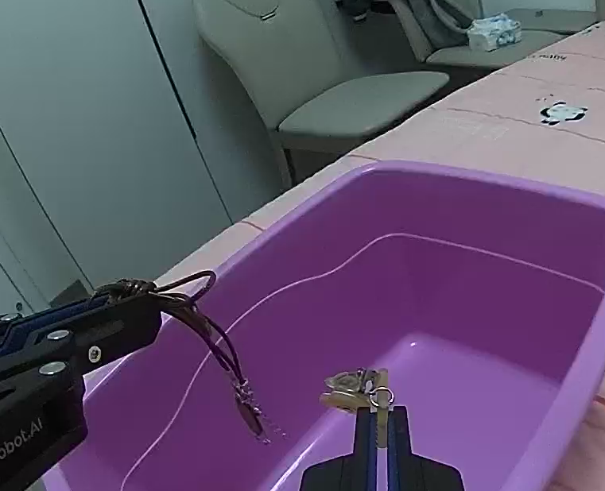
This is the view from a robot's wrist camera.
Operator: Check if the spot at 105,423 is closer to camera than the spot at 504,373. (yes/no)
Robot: Yes
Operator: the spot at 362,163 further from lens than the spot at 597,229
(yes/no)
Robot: Yes
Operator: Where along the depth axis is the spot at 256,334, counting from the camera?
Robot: 368 mm
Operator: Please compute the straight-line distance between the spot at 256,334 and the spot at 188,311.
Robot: 196 mm
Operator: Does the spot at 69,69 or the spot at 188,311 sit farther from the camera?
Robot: The spot at 69,69
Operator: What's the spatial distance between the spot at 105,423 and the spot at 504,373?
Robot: 337 mm
